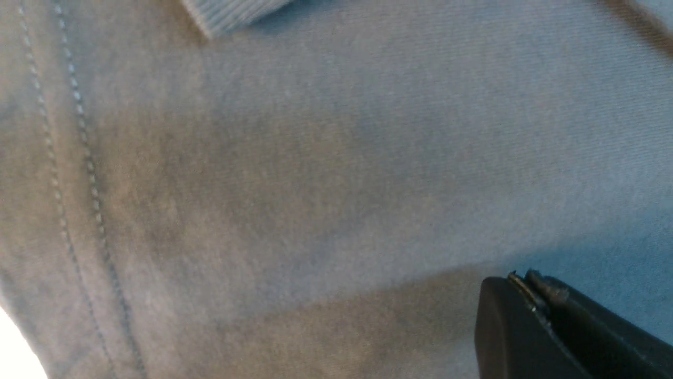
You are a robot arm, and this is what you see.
- Compute the depth of the fabric seen at (315, 185) in camera coordinates. Answer in centimeters. Roughly is fine.
- 11 centimetres
- How far is the surface at (456, 159) from me, looking through this camera? Answer in centimeters. Roughly is fine.
- 12 centimetres
- Please report the distance between the lens and the surface at (221, 93). Answer in centimeters. Roughly is fine.
- 10 centimetres
